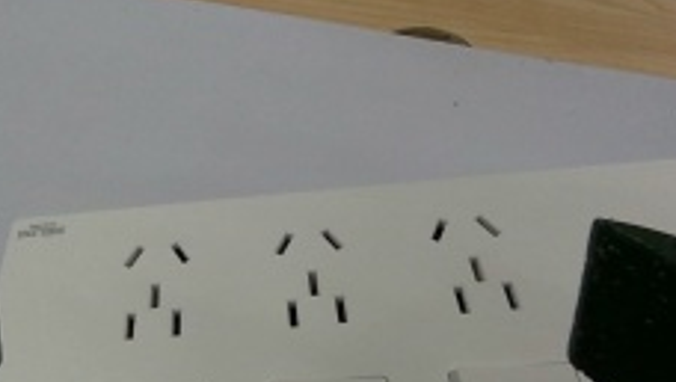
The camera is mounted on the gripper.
At what distance from the camera does the strip at 342,350 appear? Measure in millimeters.
163 mm
With the spot at 627,359 as zero, what's the depth of the spot at 383,306? Measure in millimeters.
80 mm
What's the camera's distance to the spot at 481,152? Measure in millimeters.
246 mm
How far from the camera would you say the spot at 627,250 is? Measure in millimeters.
92 mm
Can you tell how far the spot at 321,259 is from the camera? Measure in millimeters.
182 mm
How far away does the spot at 624,182 sit from the point where this was shot? Measure in millimeters.
203 mm
